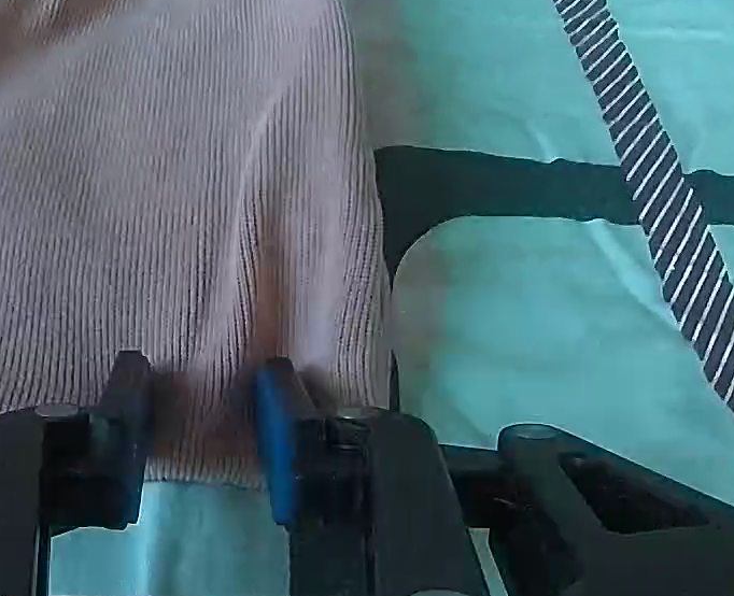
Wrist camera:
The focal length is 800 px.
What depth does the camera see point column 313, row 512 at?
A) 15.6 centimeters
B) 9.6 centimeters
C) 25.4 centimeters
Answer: B
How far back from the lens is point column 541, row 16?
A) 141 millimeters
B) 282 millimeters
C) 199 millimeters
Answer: B
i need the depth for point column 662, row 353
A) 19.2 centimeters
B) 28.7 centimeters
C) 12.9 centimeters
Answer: A
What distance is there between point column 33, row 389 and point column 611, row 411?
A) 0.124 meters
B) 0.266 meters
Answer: A
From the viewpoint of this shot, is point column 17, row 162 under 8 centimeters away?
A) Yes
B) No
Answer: B
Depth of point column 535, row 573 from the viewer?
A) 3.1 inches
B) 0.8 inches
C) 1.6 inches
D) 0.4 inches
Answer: A
